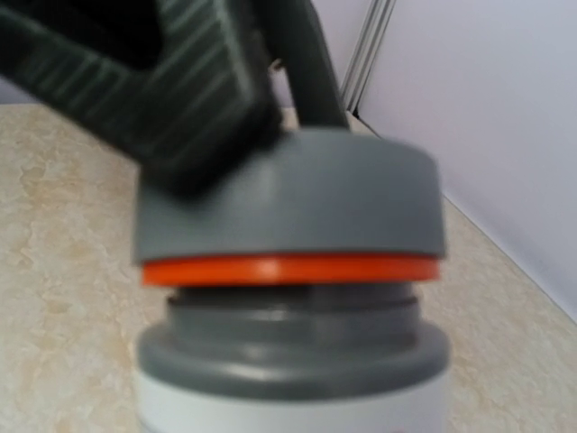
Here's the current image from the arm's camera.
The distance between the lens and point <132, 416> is 12 inches.
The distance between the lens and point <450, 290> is 20 inches.
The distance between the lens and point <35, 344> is 13 inches.
